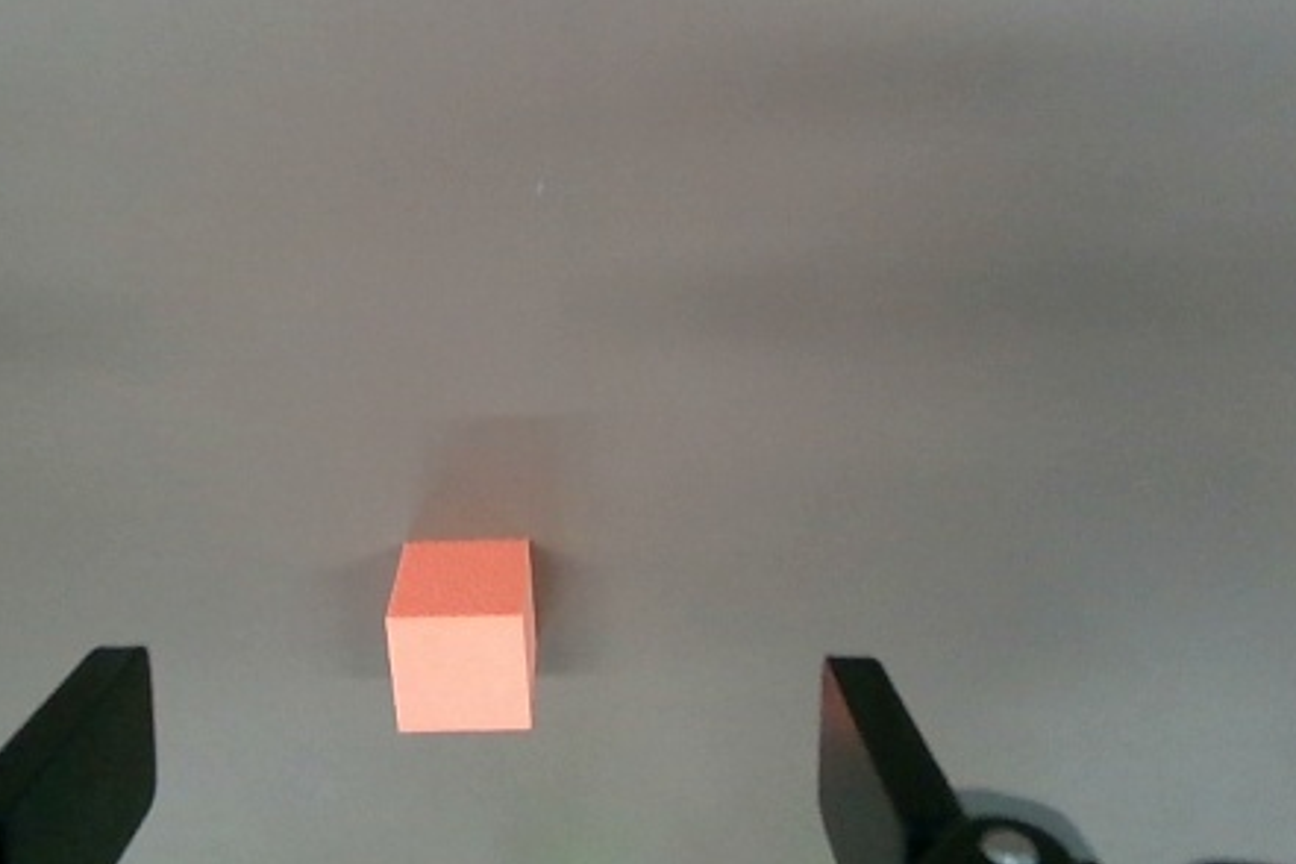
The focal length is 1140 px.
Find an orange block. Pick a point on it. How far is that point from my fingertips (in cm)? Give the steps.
Where the fingertips would meet: pixel (496, 677), depth ≈ 16.4 cm
Orange block: pixel (462, 624), depth ≈ 49.0 cm
Ahead = object depth − fingertip depth = 49.0 − 16.4 = 32.6 cm
Right of the fingertips ≈ -3.6 cm
Down from the fingertips ≈ 9.6 cm
Distance = √(ahead² + right² + down²) = √(32.6² + (-3.6)² + 9.6²) = 34.2 cm
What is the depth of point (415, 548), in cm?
53.7
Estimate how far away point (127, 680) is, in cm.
14.3
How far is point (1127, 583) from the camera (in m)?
0.550
